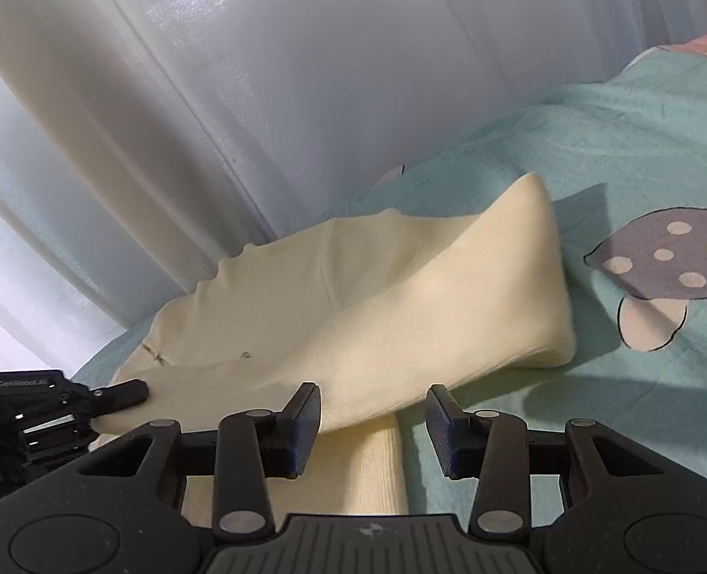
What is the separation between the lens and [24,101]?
0.36m

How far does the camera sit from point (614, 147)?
248mm

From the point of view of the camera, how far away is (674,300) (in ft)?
0.51

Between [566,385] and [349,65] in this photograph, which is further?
[349,65]

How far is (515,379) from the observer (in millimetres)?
187

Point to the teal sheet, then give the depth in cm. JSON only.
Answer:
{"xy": [660, 158], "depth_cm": 21.5}

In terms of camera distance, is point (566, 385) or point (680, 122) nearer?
point (566, 385)

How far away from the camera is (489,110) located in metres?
0.48

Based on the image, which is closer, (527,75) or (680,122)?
(680,122)

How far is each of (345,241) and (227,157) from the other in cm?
22.7

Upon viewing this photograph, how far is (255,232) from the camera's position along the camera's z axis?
54.9 centimetres

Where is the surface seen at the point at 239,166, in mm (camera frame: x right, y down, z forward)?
(-137, -145, 499)

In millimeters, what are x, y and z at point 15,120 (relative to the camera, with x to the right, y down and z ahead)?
(-420, -205, 390)

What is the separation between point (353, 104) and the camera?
46.8 centimetres

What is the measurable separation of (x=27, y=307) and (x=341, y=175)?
549 mm

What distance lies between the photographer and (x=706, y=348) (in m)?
0.13

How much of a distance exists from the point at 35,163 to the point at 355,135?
41.2cm

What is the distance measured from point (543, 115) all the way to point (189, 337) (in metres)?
0.39
